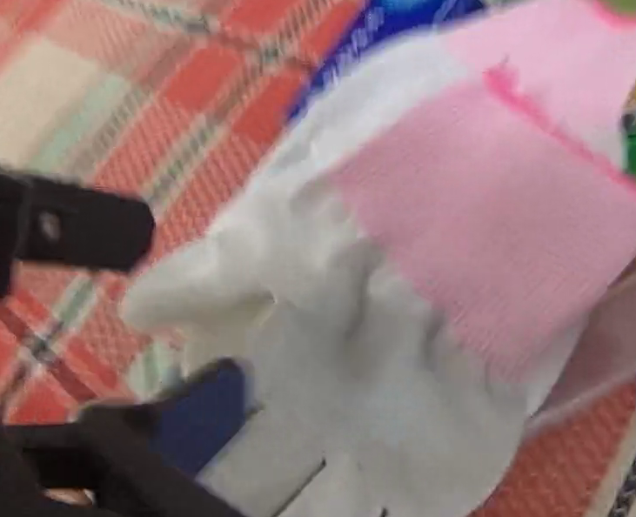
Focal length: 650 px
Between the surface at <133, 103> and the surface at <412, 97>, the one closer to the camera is the surface at <412, 97>.
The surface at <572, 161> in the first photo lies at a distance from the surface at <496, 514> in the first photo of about 10.1 cm.
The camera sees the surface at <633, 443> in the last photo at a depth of 16.6 cm.
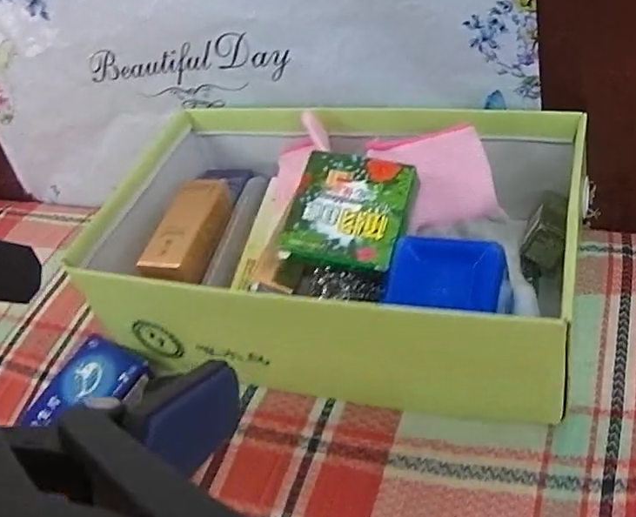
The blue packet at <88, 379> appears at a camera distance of 38.3 cm.
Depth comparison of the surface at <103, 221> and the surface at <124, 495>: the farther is the surface at <103, 221>.
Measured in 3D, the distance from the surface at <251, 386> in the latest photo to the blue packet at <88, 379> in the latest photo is 10.5 cm.
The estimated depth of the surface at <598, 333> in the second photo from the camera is 34.0 cm.
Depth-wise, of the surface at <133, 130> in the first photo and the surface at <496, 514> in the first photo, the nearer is the surface at <496, 514> in the first photo.
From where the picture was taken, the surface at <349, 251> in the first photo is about 15.7 cm away.
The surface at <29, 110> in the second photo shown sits 51.8 cm from the camera.
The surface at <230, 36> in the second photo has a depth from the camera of 40.3 cm.
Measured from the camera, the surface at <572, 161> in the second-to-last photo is 14.0 cm away.
